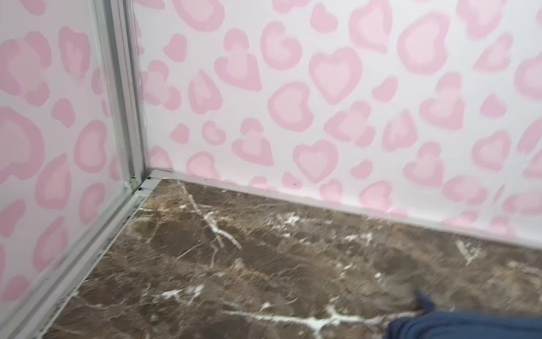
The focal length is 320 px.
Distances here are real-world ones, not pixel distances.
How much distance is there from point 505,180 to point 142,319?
54.4 centimetres

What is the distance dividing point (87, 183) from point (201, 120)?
7.11 inches

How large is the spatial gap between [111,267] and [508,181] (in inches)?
22.85

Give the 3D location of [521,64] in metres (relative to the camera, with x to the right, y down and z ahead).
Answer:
(0.337, -0.131, 0.402)

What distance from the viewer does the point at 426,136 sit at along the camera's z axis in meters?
0.47

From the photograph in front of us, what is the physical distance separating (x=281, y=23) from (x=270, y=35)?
0.02 m

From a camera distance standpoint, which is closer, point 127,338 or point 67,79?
point 127,338

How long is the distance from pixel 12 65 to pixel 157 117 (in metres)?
0.20

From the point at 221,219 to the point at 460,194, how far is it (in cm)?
39.0

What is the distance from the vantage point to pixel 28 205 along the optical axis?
15.07 inches

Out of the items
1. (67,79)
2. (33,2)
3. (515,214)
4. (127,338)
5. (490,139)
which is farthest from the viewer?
(515,214)

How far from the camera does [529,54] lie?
39.5cm

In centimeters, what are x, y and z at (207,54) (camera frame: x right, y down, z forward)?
(-8.7, -15.0, 47.0)

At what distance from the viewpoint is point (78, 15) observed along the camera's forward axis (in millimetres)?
412

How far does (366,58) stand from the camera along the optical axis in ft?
1.43

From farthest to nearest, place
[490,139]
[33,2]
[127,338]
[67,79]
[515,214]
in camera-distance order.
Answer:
[515,214] > [490,139] > [67,79] > [33,2] > [127,338]

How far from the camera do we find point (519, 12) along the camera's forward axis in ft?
1.24

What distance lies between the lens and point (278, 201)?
0.51 metres

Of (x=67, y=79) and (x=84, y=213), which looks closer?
(x=67, y=79)

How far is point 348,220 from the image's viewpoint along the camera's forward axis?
1.595ft

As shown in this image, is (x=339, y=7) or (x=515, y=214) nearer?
(x=339, y=7)

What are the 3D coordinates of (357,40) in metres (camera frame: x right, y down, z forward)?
(0.117, -0.161, 0.426)

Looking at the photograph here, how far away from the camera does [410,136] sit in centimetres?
47.1
